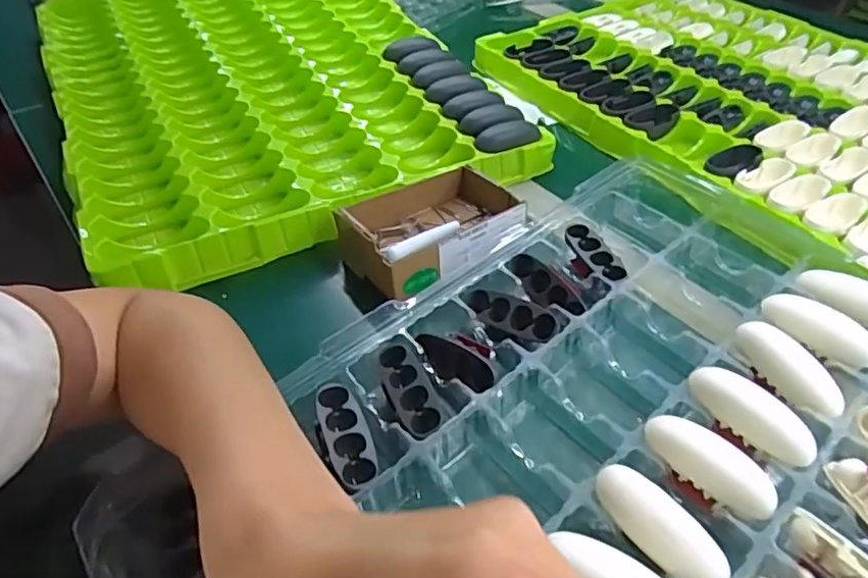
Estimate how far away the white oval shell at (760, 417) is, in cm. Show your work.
Edge pixels: (692, 371), (815, 459)
Real size ~ 8.0 cm
Apparent size = sqrt((815 - 692)**2 + (459 - 371)**2) = 151 px
Focal length ~ 580 px
Distance = focal length * real size / apparent size = 580 * 8.0 / 151 = 30.7 cm
